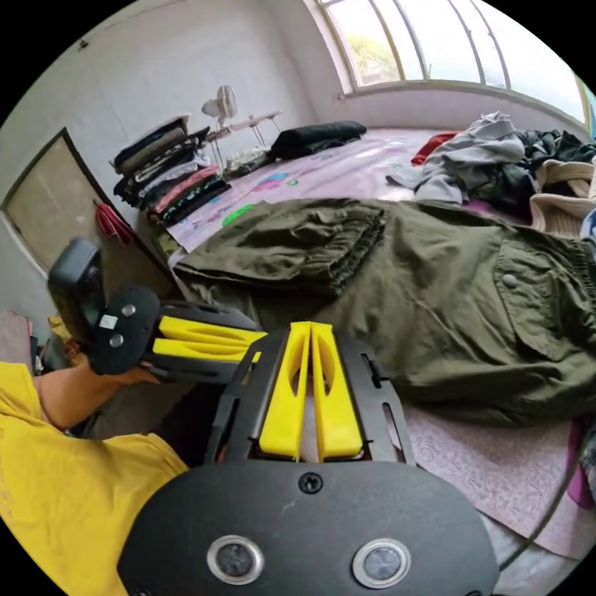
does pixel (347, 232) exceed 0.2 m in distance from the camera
Yes.
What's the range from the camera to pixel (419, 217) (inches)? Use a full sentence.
From the viewpoint of this photo, pixel (419, 217) is 12.1 in away.
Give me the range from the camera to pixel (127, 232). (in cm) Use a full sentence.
Pixel (127, 232) lies at roughly 173.4 cm from the camera.
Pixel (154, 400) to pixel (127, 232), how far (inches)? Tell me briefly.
Straight-line distance, pixel (154, 400) to pixel (127, 232): 68.2 in.
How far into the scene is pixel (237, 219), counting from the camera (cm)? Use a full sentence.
Pixel (237, 219) appears at a camera distance of 56.0 cm.
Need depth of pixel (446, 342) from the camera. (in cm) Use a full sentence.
Measured from the camera, pixel (446, 342) is 16.2 cm away.
